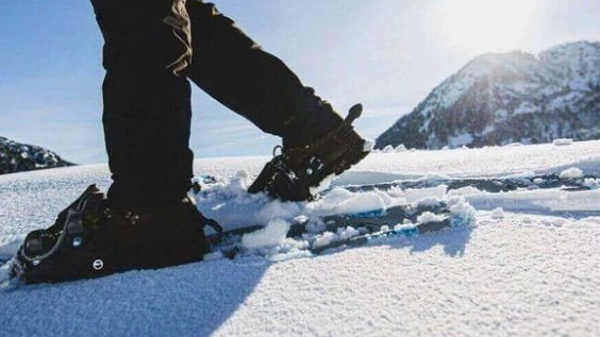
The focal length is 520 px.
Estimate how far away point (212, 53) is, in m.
1.138
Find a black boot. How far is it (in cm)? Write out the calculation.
Pixel: (111, 240)
Edges: (17, 253), (217, 225)
Apparent size = √((217 - 17)² + (253 - 225)²) = 202 px
True size ≈ 30.0 cm
Depth = focal length × true size / apparent size = 520 × 30.0 / 202 = 77.2 cm
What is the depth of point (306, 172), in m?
1.108
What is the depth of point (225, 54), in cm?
113.6
